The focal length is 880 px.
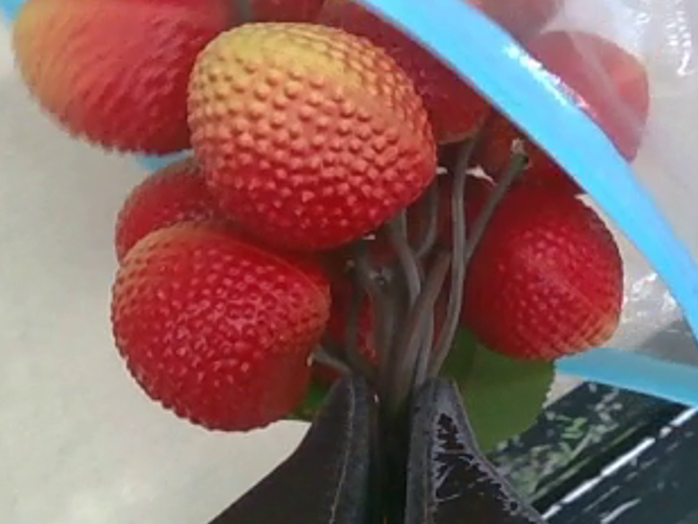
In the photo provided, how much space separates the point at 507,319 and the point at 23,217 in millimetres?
178

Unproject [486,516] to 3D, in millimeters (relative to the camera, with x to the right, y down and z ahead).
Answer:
(14, 25, 86)

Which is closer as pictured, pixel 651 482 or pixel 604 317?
pixel 604 317

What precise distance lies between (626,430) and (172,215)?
253 millimetres

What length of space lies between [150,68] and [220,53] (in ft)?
0.05

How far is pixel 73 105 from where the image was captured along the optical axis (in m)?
0.14

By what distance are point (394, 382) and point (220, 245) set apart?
0.03m

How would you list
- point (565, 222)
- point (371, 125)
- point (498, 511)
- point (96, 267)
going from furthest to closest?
1. point (96, 267)
2. point (565, 222)
3. point (371, 125)
4. point (498, 511)

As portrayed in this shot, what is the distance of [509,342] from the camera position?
6.14 inches

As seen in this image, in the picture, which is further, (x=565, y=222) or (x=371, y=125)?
(x=565, y=222)

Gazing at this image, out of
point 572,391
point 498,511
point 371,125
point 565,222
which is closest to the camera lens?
point 498,511

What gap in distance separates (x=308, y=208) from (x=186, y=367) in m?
0.03

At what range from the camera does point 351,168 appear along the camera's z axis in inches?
5.00

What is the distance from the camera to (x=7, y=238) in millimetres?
277

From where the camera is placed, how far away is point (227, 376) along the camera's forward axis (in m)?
0.14

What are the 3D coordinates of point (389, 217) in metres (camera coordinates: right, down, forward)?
(0.006, -0.007, 0.136)

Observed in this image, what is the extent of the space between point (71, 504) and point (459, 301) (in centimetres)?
19.4

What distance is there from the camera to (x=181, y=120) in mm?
145

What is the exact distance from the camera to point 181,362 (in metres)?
0.14

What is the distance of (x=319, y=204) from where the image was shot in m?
0.13

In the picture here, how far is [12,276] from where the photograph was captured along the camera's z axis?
278 mm

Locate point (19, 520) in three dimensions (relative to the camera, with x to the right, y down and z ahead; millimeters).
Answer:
(-102, 81, 287)

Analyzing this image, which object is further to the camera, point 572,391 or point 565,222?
point 572,391
